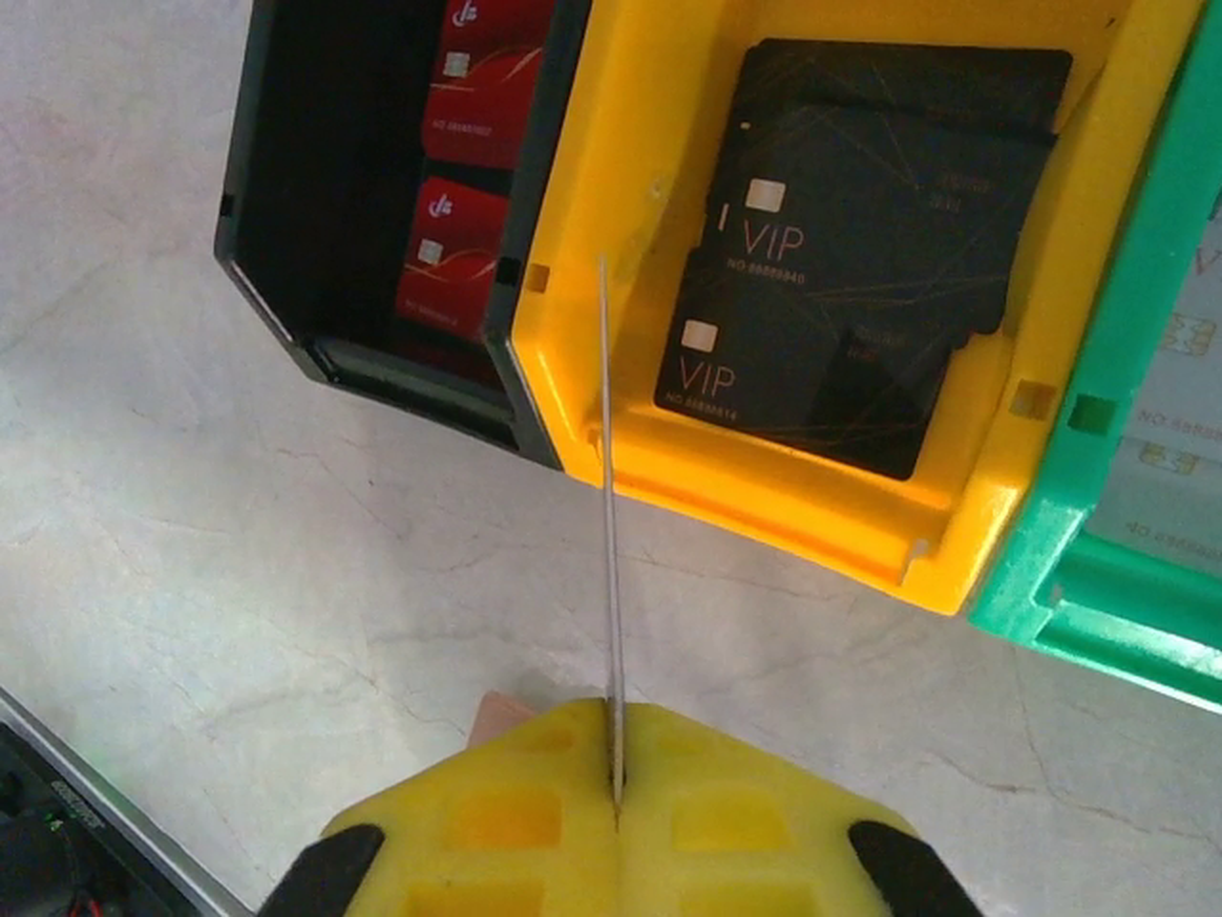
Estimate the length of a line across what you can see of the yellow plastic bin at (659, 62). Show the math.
Physical size: about 12.0 cm
Edges: (566, 126), (1089, 313)
Apparent size = sqrt((1089 - 566)^2 + (313 - 126)^2) = 555 px
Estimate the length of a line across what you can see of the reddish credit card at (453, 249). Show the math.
Physical size: about 5.5 cm
Edges: (436, 328), (467, 186)
Apparent size = sqrt((467 - 436)^2 + (328 - 186)^2) = 145 px
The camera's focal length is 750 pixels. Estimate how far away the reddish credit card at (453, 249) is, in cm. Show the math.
Depth = focal length * physical size / apparent size = 750 * 5.5 / 145 = 28.4 cm
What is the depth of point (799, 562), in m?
0.241
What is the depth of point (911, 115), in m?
0.213
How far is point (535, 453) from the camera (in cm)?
23.8
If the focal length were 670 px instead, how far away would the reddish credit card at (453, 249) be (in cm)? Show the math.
Depth = focal length * physical size / apparent size = 670 * 5.5 / 145 = 25.4 cm
